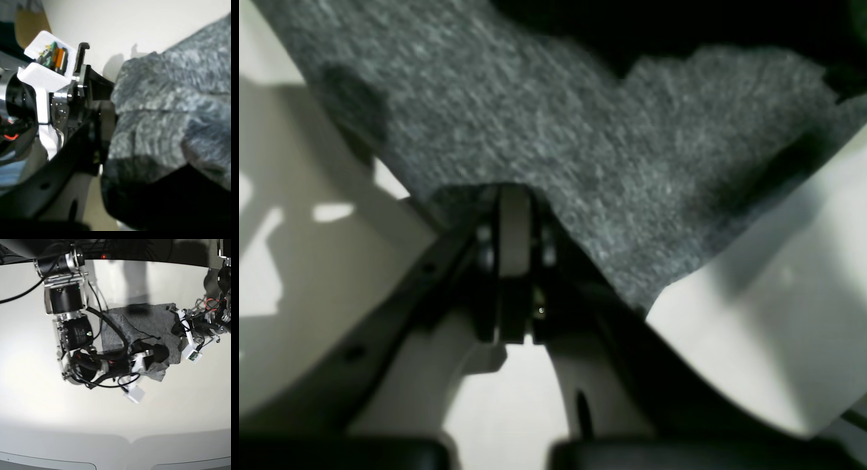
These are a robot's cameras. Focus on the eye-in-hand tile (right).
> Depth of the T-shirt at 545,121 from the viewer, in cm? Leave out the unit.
13.5
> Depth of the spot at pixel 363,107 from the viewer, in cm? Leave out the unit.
11.4
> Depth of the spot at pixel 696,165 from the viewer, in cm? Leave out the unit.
15.3
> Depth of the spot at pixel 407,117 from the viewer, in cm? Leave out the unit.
11.9
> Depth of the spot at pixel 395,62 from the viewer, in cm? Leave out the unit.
11.5
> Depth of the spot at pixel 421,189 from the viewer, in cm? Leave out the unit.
12.4
